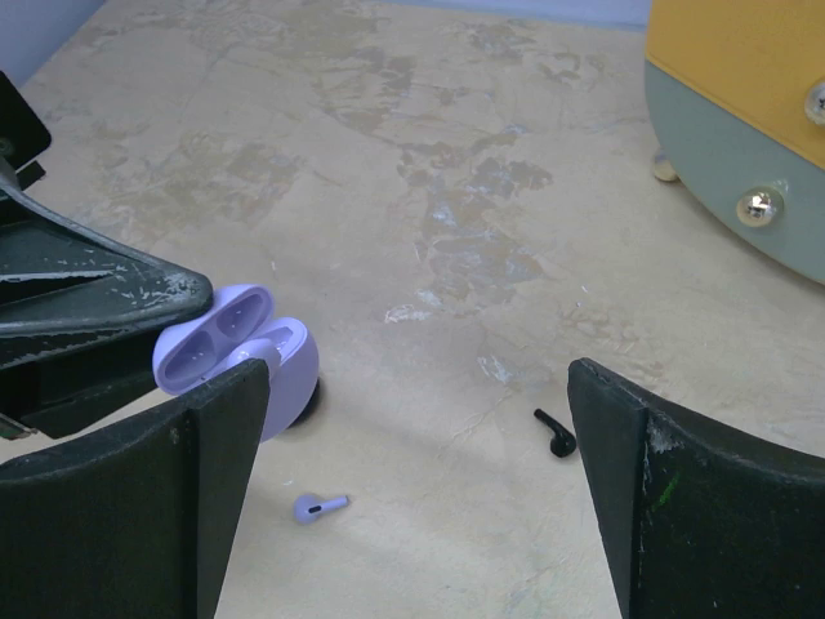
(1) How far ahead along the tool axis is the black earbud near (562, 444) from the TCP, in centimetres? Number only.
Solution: 4.6
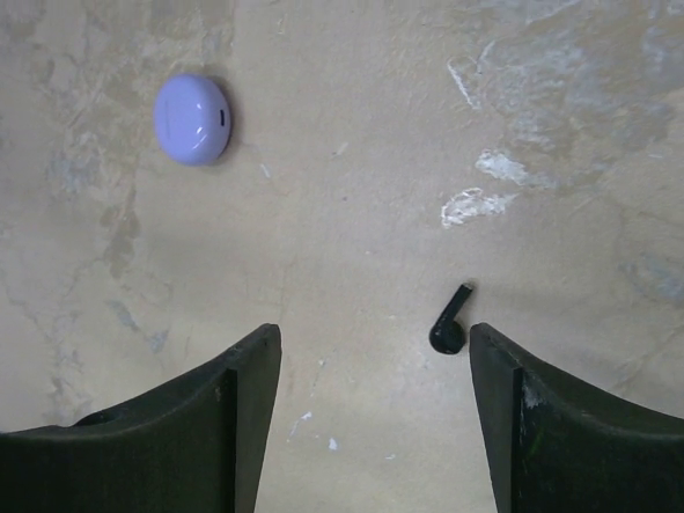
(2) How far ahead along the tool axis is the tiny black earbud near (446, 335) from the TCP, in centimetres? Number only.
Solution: 2.7
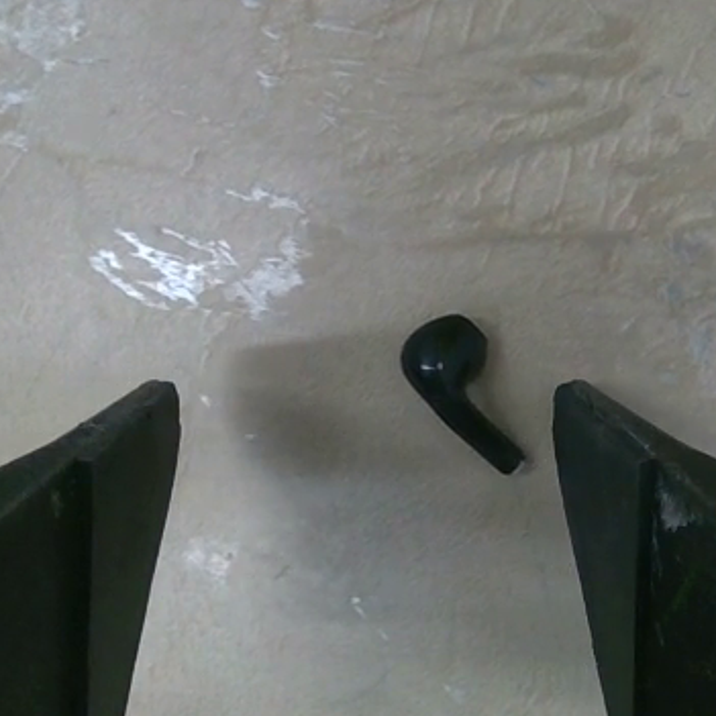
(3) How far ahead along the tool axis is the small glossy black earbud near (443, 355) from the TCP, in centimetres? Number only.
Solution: 0.8
